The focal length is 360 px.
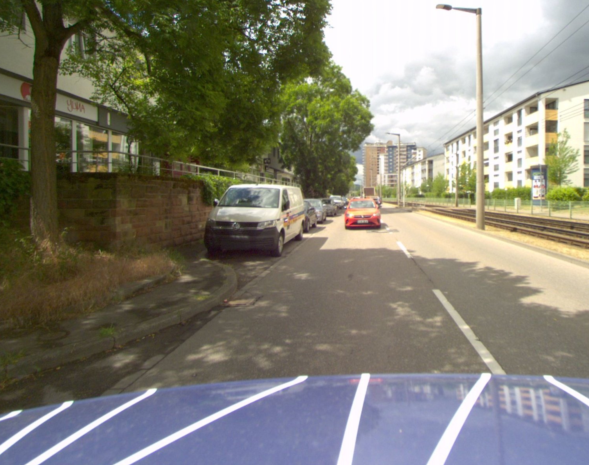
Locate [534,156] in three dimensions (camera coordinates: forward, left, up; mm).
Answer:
(39685, -30573, 9494)

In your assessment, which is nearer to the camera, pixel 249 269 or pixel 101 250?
pixel 101 250

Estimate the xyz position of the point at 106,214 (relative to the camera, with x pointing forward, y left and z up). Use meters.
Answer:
(7.85, 3.51, 0.40)

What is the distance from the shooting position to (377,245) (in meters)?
11.8

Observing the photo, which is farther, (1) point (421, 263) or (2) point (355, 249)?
(2) point (355, 249)

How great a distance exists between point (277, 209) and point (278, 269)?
1.81m

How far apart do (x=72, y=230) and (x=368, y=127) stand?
25.2 metres

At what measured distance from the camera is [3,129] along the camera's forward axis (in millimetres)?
14015

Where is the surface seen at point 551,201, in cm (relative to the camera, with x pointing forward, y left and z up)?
(2566, -2121, 241)

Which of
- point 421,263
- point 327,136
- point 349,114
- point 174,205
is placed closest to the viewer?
point 421,263

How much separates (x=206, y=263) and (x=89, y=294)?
178 inches

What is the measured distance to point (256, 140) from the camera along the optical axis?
697 cm

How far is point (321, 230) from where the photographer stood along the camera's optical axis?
58.8ft

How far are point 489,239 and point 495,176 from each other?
46876 millimetres

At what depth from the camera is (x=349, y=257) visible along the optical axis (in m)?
9.96

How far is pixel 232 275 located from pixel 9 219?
3794mm

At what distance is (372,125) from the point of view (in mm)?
29284

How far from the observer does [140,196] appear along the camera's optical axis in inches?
340

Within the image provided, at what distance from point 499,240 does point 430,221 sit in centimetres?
991

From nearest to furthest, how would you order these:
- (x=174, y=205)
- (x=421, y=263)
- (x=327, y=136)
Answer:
(x=421, y=263), (x=174, y=205), (x=327, y=136)

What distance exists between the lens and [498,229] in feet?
52.1

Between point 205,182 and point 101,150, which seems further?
point 101,150

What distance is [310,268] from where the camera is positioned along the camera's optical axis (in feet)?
28.3
